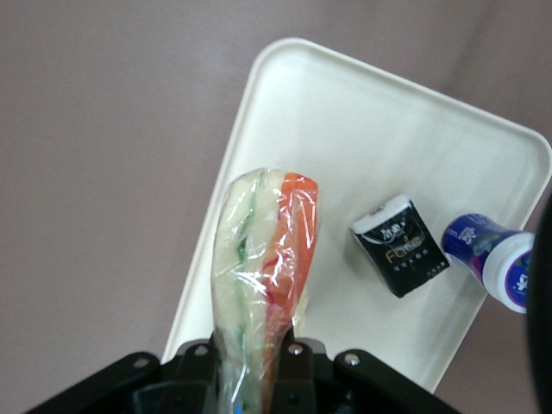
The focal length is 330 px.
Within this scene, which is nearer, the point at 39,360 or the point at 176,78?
the point at 176,78

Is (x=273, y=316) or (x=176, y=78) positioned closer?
(x=273, y=316)

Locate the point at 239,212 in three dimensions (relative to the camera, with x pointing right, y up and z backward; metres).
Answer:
(-0.017, -0.002, -0.144)

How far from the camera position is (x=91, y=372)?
1.071ft

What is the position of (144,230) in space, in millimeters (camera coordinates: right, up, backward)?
(-120, -21, -294)

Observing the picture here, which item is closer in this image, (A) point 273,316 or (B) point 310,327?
(A) point 273,316

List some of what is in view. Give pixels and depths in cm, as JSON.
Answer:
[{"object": "sandwich", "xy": [263, 259], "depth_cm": 13.1}, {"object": "tray", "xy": [345, 155], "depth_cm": 28.1}, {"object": "blue-capped jar", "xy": [496, 259], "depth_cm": 23.0}, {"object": "small black box", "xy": [399, 245], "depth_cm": 27.0}]

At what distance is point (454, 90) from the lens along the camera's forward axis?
27.2 centimetres

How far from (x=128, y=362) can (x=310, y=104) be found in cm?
22.6

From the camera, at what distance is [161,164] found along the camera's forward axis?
0.281 meters

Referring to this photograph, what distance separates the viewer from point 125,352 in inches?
12.69

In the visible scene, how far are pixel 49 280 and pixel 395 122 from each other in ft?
1.111

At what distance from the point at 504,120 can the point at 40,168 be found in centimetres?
39.3

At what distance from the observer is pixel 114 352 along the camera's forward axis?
322mm

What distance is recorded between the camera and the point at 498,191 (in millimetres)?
291

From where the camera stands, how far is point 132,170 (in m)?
0.281

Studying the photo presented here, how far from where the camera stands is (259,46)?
261mm

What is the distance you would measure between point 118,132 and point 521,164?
1.130 ft
